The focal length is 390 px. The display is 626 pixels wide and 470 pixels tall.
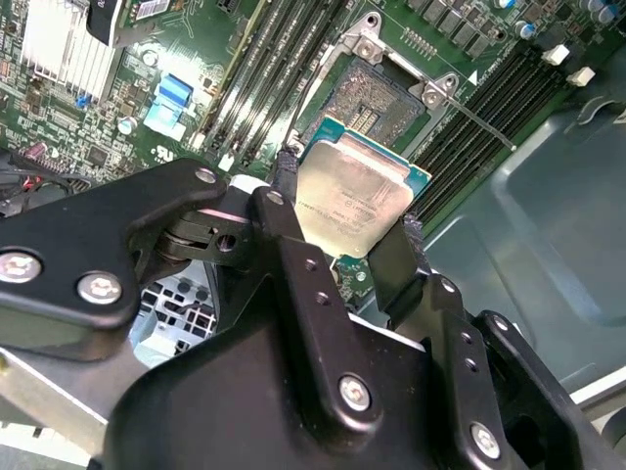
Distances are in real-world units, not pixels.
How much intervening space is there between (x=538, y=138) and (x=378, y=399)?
22.8 centimetres

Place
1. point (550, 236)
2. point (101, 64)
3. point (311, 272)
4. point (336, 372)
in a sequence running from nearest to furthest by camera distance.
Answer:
point (336, 372), point (311, 272), point (550, 236), point (101, 64)

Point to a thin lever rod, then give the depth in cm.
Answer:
(470, 116), 20.1 cm

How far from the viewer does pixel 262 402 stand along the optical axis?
0.198 feet

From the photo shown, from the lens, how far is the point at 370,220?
0.148m

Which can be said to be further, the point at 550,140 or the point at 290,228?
the point at 550,140

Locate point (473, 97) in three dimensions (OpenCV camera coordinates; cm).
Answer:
(9.3, -7.8, 22.1)

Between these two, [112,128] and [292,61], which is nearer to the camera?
[292,61]

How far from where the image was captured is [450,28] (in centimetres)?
20.0

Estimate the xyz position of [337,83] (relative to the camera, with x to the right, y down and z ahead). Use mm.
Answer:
(15, -85, 220)

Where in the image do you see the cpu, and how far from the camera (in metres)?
(358, 196), 0.142 metres

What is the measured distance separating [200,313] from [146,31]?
0.209m

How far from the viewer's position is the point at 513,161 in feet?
0.794

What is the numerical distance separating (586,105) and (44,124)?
0.319m

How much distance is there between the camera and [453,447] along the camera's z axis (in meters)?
0.064

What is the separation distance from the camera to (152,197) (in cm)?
8.6

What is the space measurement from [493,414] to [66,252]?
3.25 inches

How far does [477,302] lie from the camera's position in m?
0.212

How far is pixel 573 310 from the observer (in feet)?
0.535
